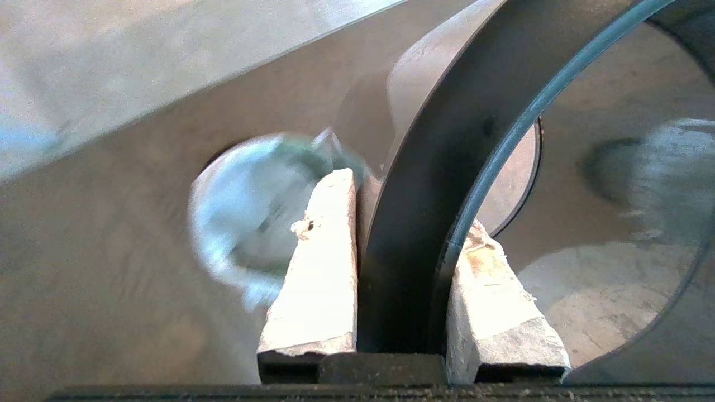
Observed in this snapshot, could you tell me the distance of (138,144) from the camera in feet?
2.194

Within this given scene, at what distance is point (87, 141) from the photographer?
63.6 centimetres

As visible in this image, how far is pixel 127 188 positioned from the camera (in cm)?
66.3

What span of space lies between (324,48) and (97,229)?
58.2 cm

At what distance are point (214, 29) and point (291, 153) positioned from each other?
0.405m

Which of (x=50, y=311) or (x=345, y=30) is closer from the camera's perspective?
(x=50, y=311)

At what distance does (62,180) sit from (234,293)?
369 millimetres

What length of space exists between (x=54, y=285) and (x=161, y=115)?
0.351 meters

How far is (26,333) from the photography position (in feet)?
2.016

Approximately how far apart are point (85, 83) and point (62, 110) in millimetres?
61

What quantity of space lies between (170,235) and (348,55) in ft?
1.804

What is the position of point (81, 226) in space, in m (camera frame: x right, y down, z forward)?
(-0.492, 0.042, 0.637)

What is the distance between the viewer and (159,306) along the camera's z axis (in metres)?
0.697

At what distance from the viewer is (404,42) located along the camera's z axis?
2.971 ft

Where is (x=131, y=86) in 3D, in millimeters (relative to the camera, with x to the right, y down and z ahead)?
(-419, -214, 661)

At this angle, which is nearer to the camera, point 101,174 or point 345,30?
point 101,174

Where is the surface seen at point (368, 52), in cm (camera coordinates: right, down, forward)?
(2.3, -36.0, 86.3)

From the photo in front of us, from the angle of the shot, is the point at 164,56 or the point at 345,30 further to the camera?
the point at 345,30

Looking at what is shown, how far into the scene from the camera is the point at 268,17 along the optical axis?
29.79 inches

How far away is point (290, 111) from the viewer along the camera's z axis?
78.8 centimetres

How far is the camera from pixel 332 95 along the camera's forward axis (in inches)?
32.61
